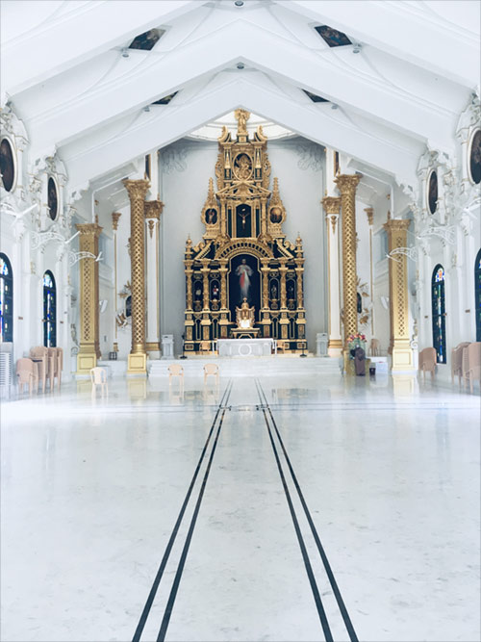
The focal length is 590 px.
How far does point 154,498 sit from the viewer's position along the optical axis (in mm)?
3699

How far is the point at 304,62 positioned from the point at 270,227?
460 inches

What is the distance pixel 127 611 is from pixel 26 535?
3.43 ft

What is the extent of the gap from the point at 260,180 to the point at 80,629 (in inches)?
952

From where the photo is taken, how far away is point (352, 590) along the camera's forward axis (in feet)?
7.66

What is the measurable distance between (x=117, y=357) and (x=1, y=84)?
44.8ft

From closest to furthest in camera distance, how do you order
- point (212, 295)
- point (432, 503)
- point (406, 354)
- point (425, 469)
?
point (432, 503) → point (425, 469) → point (406, 354) → point (212, 295)

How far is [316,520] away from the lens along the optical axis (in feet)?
10.5

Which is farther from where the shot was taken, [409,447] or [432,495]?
[409,447]

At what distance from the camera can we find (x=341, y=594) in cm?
230

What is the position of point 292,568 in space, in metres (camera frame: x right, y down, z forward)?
(0.23, 1.06, 2.55)

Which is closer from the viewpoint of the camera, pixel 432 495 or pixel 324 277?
pixel 432 495

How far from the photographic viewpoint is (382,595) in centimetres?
230

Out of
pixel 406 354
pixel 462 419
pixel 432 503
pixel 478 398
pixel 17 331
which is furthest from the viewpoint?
pixel 406 354

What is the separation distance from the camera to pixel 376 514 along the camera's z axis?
3.28 meters

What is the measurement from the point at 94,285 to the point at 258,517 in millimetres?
16747

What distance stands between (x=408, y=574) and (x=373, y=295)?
70.7ft

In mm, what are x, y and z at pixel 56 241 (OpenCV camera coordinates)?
(-4927, -2135, 15883)

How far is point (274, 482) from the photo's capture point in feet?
13.3

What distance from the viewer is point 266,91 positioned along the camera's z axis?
16484mm

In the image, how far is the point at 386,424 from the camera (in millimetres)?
6738

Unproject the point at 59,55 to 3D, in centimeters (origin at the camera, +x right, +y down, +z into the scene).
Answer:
(-336, -492, 1101)

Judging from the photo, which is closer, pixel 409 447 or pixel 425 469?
pixel 425 469
